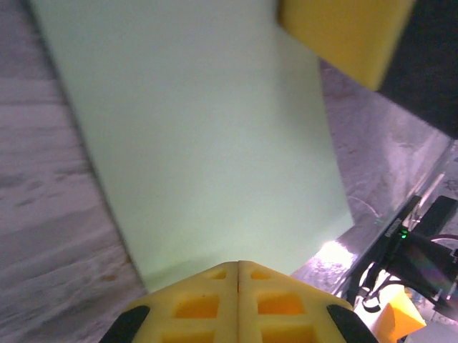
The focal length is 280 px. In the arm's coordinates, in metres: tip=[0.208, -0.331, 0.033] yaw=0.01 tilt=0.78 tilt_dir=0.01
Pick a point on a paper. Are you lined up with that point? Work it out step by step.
Paper: pixel (200, 142)
Going straight down, the gripper lands at: (197, 247)
Offset right in the image ~ 0.003 m
Offset up in the image ~ 0.042 m
Image right, in the arm's axes = (cos(yaw), sin(yaw)) = (cos(0.01), sin(0.01)) = (1.000, 0.010)
Image up, in the arm's axes = (-sin(yaw), cos(yaw)) = (-0.010, 1.000)
Move = offset right * image right + offset up * image up = 0.003 * (1.000, 0.010) + 0.042 * (-0.010, 1.000) = (0.003, 0.042) m
New position = tip + move = (0.208, -0.331) + (0.003, 0.042) = (0.211, -0.289) m
Length of the move = sqrt(0.003**2 + 0.042**2) = 0.042 m
Lined up (within 0.02 m)? 0.042 >= 0.02, so no
